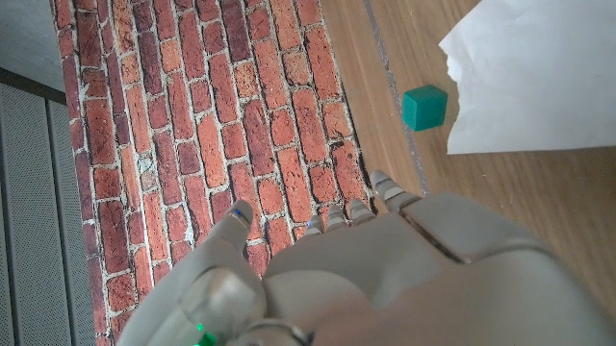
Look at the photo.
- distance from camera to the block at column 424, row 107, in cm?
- 17.1 centimetres
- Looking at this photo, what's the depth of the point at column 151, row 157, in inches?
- 23.7 inches
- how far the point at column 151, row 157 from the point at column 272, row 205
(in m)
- 0.374 metres
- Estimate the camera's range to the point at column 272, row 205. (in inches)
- 21.2 inches
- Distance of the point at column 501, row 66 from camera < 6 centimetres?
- nope
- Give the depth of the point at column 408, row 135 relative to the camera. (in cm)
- 25.1 centimetres
